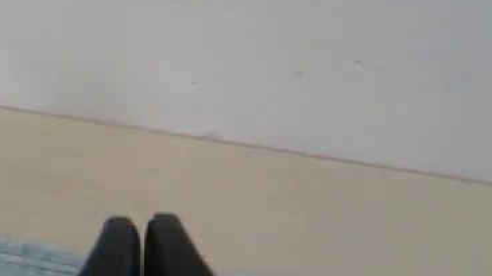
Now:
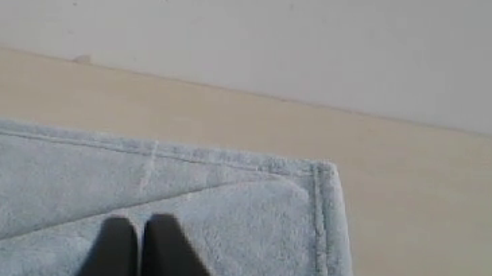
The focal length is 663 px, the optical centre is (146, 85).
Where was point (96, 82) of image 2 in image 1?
[232, 179]
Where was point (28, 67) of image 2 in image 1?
[156, 162]
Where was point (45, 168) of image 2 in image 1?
out of view
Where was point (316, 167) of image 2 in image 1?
out of view
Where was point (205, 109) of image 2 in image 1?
[364, 216]
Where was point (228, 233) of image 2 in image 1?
out of view
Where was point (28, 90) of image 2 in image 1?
[157, 203]
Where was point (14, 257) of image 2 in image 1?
out of view
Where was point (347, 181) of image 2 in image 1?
out of view
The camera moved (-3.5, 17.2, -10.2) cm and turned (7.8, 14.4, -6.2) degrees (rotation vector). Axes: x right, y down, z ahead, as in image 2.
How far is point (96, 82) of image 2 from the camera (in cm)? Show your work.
Same point in image 1: (232, 179)
Lens distortion: small
With the camera's turn undone = (232, 179) rotated by (-7.8, -14.4, 6.2) degrees = (49, 274)
Shift in y = 274 - 82 = 192 px
Pixels from centre = 274 - 85 = 189 px
Depth = (focal length · move down - pixels from centre · move ahead) / shift = (663 · 17.2 - 189 · (-10.2)) / 192 = (11403.6 - (-1927.8)) / 192 = 13331.4 / 192 = 69.4 cm
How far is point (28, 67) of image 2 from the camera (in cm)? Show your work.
Same point in image 1: (156, 162)
Lens distortion: small
With the camera's turn undone = (156, 162) rotated by (-7.8, -14.4, 6.2) degrees = (-30, 251)
Shift in y = 251 - 67 = 184 px
Pixels from centre = 251 - 85 = 166 px
Depth = (focal length · move down - pixels from centre · move ahead) / shift = (663 · 17.2 - 166 · (-10.2)) / 184 = (11403.6 - (-1693.2)) / 184 = 13096.8 / 184 = 71.2 cm
